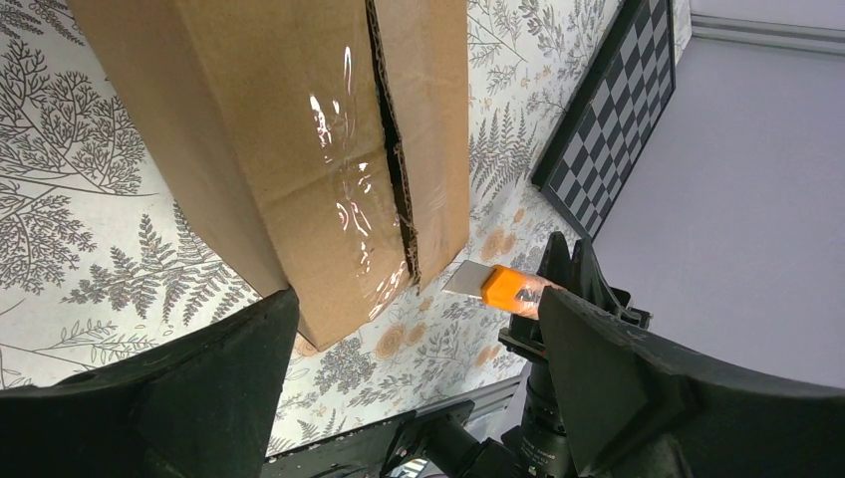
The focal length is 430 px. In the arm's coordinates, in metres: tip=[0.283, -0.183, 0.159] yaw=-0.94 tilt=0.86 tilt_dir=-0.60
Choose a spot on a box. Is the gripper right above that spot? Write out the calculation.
Box: pixel (299, 149)
Where the gripper would land: (366, 265)
Error right in the picture ≈ -0.020 m
Error up in the picture ≈ 0.053 m
Picture right, in the arm's axes = (cos(yaw), sin(yaw)) = (cos(-0.94), sin(-0.94)) = (0.590, -0.808)
Picture up, in the arm's axes = (-sin(yaw), cos(yaw)) = (0.808, 0.590)
Move = error right × picture right + error up × picture up = -0.020 × (0.590, -0.808) + 0.053 × (0.808, 0.590) = (0.031, 0.047) m
Goal = tip + move = (0.283, -0.183) + (0.031, 0.047) = (0.314, -0.136) m
Length of the move = √(0.031² + 0.047²) = 0.056 m
Lined up (within 0.02 m)? 0.056 ≥ 0.02, so no
